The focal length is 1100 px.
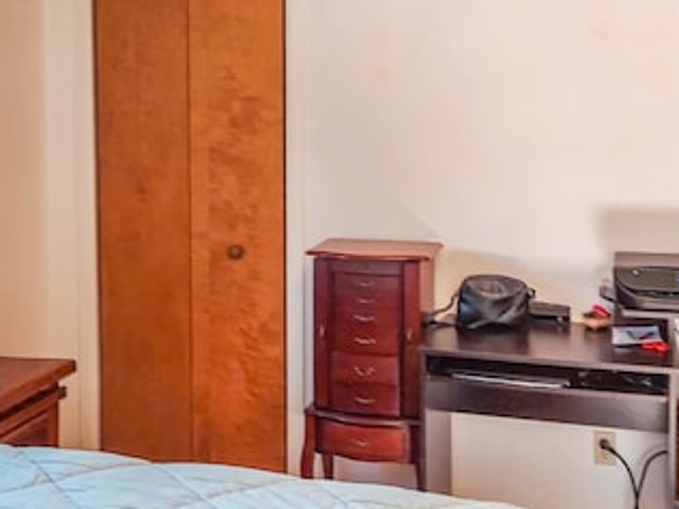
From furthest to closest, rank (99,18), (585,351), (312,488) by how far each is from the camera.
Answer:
(99,18) > (585,351) > (312,488)

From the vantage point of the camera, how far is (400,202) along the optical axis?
386cm

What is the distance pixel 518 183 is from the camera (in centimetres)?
377

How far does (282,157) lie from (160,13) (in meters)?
0.70

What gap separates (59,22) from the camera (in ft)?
13.3

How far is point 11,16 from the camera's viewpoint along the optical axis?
12.5 feet

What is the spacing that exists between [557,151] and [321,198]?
82 cm

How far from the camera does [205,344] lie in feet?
13.3

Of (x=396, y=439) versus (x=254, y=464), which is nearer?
(x=396, y=439)

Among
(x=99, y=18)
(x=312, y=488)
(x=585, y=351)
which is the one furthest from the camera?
(x=99, y=18)

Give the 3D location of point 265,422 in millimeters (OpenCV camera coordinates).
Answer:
(-276, 619, 4054)

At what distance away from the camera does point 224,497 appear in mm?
2197

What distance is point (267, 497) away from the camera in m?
2.20

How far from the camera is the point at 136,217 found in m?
4.08

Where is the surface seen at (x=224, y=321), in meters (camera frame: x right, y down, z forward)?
(-0.43, 0.25, 4.04)

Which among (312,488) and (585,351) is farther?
(585,351)

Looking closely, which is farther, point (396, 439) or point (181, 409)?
point (181, 409)

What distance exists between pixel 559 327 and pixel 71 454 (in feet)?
5.77

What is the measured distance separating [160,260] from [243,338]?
0.43m

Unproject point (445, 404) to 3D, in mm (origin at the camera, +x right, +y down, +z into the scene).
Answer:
(315, 451, 3351)

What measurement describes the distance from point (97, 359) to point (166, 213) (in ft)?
2.11

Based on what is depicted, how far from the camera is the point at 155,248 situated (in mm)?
4067

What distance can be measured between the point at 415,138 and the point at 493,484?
4.04 ft
